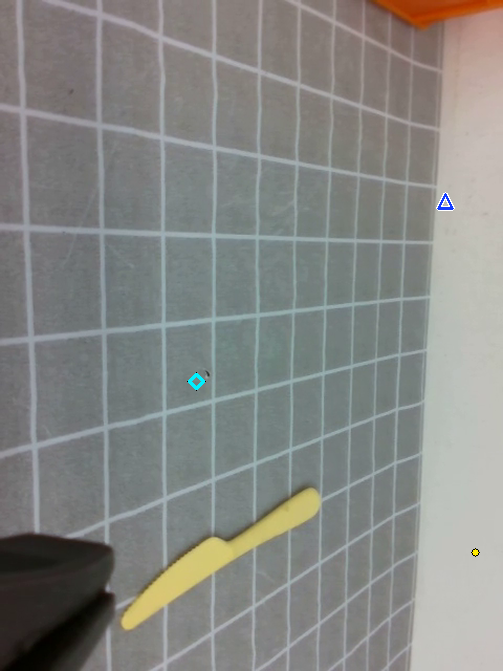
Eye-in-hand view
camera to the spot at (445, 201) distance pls roughly 23.4 inches
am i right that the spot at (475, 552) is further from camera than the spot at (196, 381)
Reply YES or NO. YES
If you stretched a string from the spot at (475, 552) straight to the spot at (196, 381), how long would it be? roughly 15.0 inches
